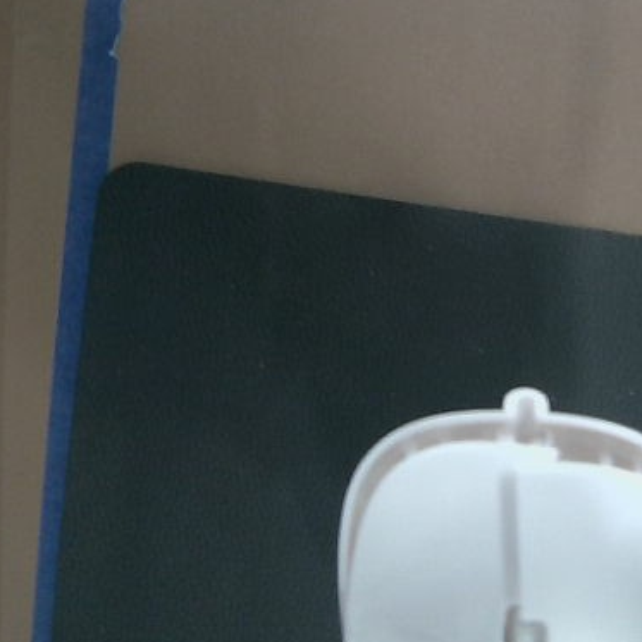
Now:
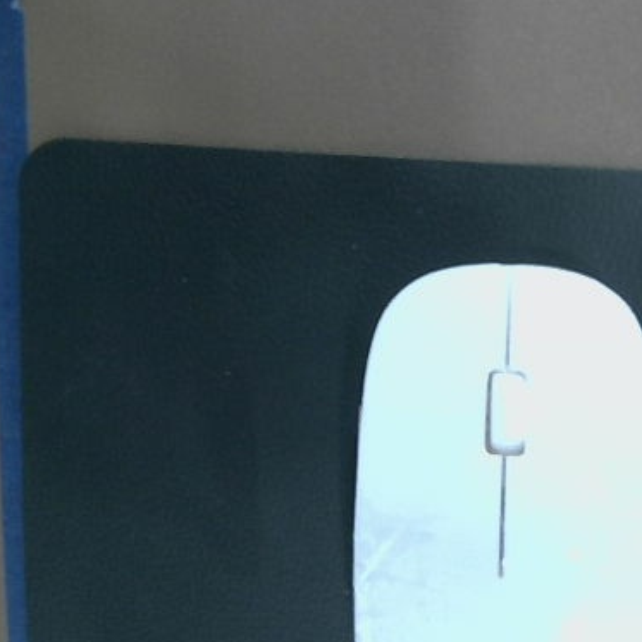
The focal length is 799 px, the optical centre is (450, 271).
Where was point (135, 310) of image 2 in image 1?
[186, 309]
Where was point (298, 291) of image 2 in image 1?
[326, 303]
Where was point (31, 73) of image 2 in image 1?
[119, 108]
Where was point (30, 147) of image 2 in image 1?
[109, 168]
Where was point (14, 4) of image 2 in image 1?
[111, 52]
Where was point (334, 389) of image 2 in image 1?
[348, 385]
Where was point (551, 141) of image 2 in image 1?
[536, 202]
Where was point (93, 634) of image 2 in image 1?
[116, 585]
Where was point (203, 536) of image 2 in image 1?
[225, 502]
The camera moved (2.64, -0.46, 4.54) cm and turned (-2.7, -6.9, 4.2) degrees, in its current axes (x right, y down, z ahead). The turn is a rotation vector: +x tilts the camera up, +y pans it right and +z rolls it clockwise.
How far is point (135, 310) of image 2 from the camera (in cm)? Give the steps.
Same point in image 1: (186, 309)
Lens distortion: small
With the camera's turn undone = (186, 309) rotated by (2.7, 6.9, -4.2) degrees = (291, 286)
Parallax in x = 291 - 135 = 156 px
Pixels from centre = 291 - 450 = -159 px
Depth = (focal length * move right - pixels from centre * move ahead) / parallax = (799 * 2.64 - (-159) * 4.54) / 156 = (2109.36 - (-721.86)) / 156 = 2831.22 / 156 = 18.1 cm
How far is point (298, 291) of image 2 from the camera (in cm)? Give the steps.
Same point in image 1: (326, 303)
Lens distortion: small
With the camera's turn undone = (326, 303) rotated by (2.7, 6.9, -4.2) degrees = (424, 271)
Parallax in x = 424 - 298 = 126 px
Pixels from centre = 424 - 450 = -26 px
Depth = (focal length * move right - pixels from centre * move ahead) / parallax = (799 * 2.64 - (-26) * 4.54) / 126 = (2109.36 - (-118.04)) / 126 = 2227.4 / 126 = 17.7 cm
